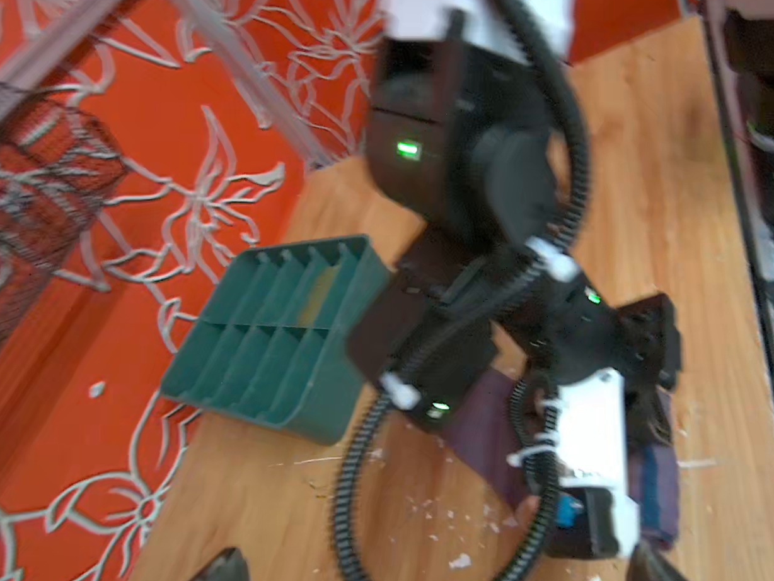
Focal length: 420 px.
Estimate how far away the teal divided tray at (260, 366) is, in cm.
53.2
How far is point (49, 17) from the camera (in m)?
0.555
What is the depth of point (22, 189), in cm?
52.2
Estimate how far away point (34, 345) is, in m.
0.528
